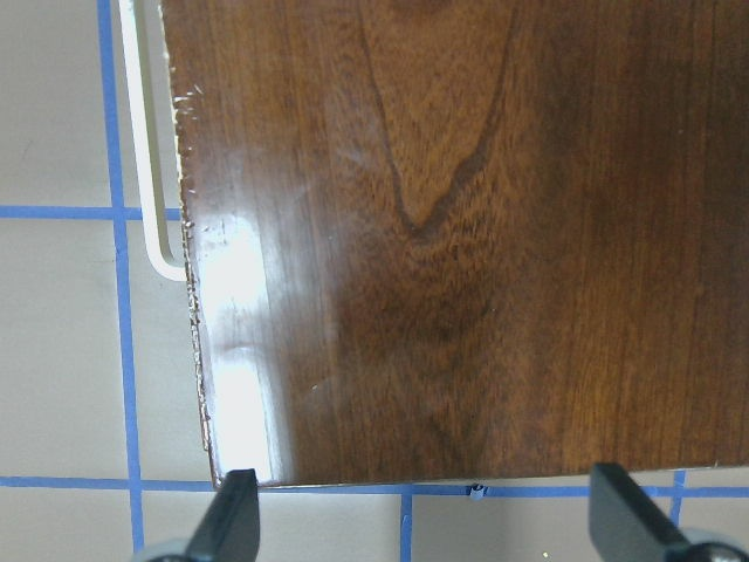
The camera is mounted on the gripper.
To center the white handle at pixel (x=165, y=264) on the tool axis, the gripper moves 13 centimeters left and 5 centimeters up.
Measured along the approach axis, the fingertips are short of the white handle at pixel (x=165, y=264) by 13 centimeters.
